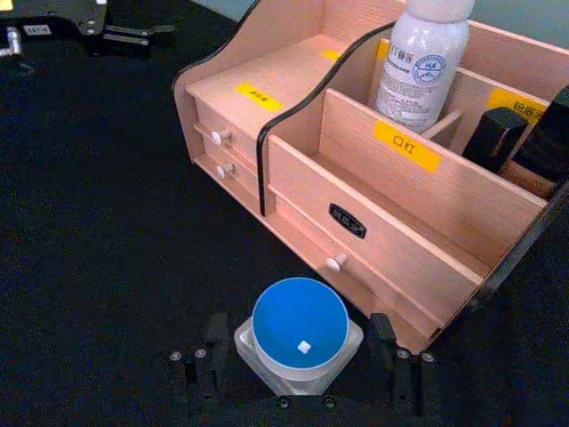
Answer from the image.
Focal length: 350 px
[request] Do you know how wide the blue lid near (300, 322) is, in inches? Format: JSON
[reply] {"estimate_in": 2}
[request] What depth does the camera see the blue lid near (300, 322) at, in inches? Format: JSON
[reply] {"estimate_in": 8}
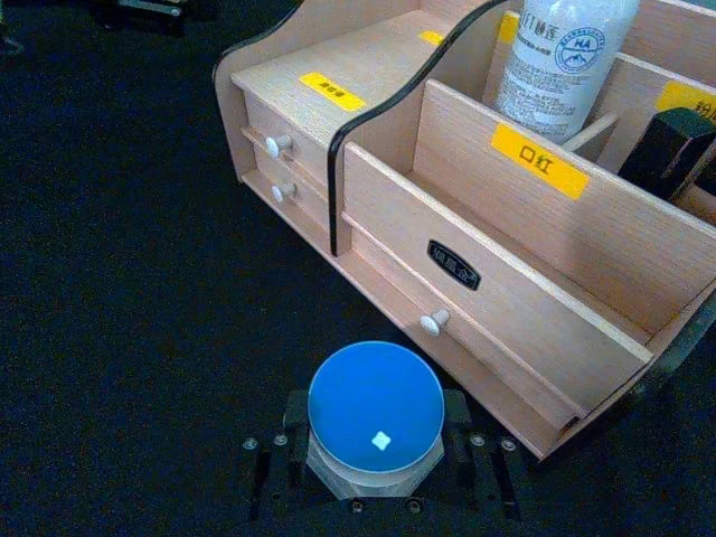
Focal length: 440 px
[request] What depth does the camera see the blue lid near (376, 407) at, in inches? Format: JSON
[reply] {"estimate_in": 6}
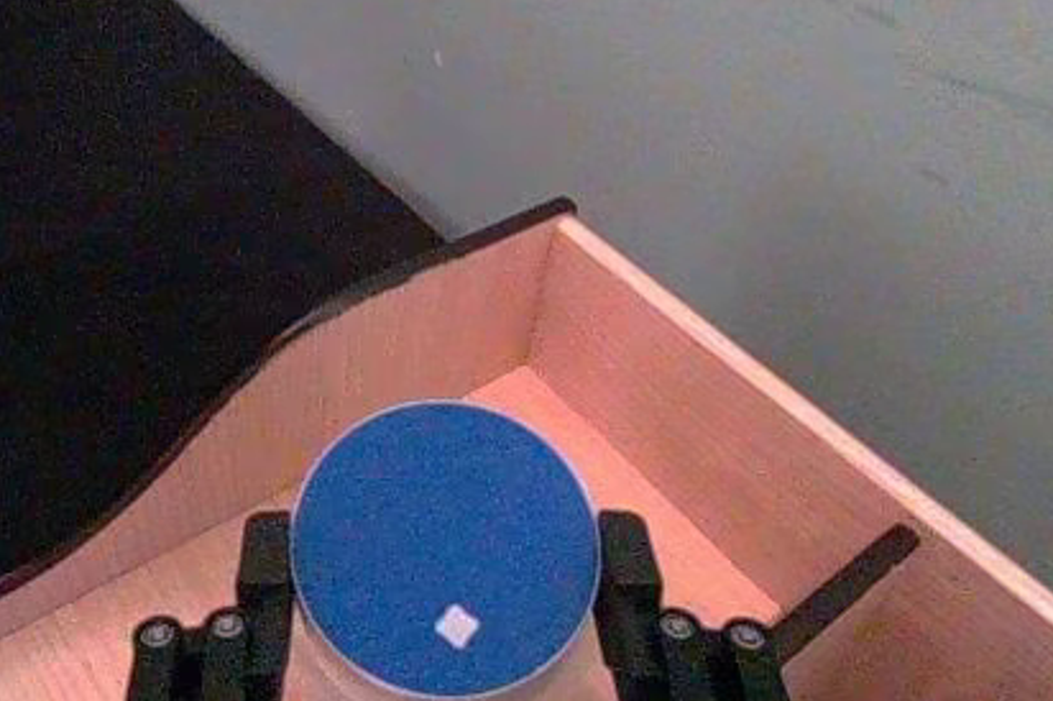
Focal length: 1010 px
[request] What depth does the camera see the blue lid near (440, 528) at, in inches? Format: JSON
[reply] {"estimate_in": 6}
